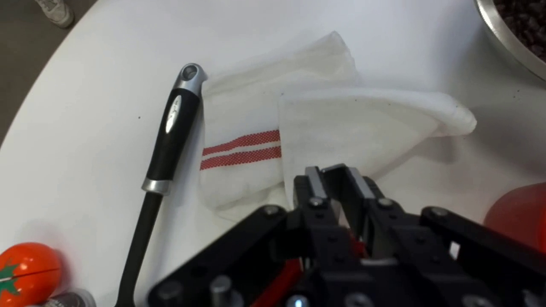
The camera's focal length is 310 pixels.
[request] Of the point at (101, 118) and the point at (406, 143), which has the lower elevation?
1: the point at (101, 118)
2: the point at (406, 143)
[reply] 1
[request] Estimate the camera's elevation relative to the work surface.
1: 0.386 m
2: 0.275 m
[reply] 2
